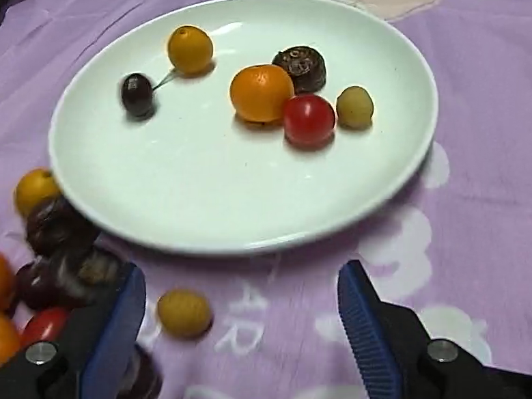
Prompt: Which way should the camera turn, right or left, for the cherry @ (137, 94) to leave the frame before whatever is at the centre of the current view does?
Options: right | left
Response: right

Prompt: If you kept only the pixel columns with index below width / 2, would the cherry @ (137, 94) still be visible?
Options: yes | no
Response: yes

